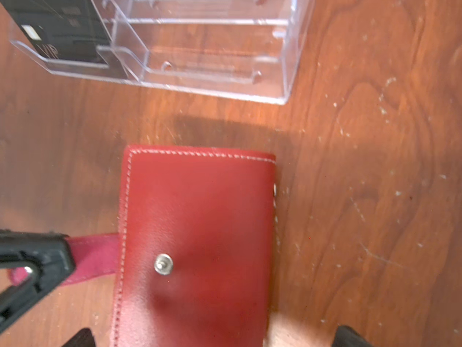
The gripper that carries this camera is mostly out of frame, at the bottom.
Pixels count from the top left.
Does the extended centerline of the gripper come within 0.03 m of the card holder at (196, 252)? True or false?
true
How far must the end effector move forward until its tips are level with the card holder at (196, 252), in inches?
approx. 1.2 in
